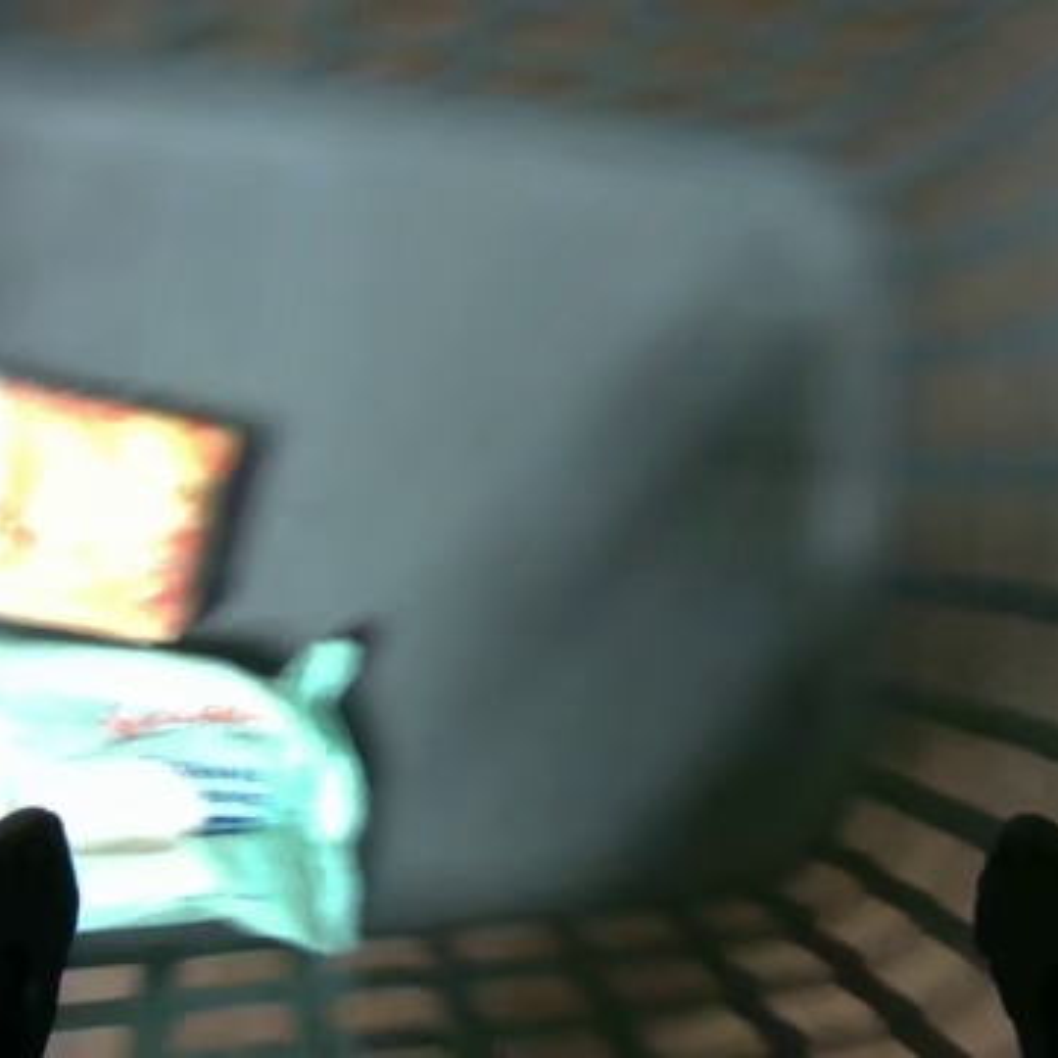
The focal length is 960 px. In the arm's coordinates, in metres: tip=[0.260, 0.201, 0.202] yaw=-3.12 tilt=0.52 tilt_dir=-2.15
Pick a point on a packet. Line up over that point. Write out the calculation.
Packet: pixel (183, 759)
Spot straight below the gripper: (314, 630)
Error right in the picture ≈ -0.035 m
Error up in the picture ≈ -0.028 m
Picture right, in the arm's axes = (cos(yaw), sin(yaw)) = (cos(-3.12), sin(-3.12)) = (-1.000, -0.022)
Picture up, in the arm's axes = (-sin(yaw), cos(yaw)) = (0.022, -1.000)
Move = error right × picture right + error up × picture up = -0.035 × (-1.000, -0.022) + (-0.028) × (0.022, -1.000) = (0.034, 0.029) m
New position = tip + move = (0.260, 0.201) + (0.034, 0.029) = (0.294, 0.230) m
Distance to move = √(0.034² + 0.029²) = 0.045 m
Lined up before the move (within 0.02 m)? 0.045 ≥ 0.02, so no
